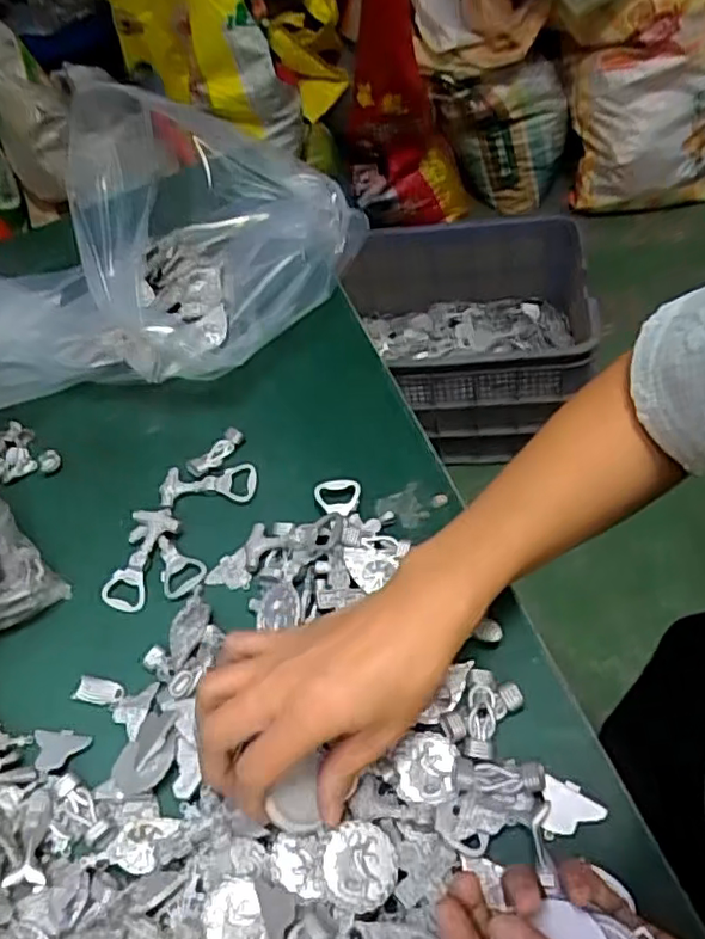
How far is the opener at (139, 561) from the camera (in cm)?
48.6
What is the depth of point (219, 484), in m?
0.507
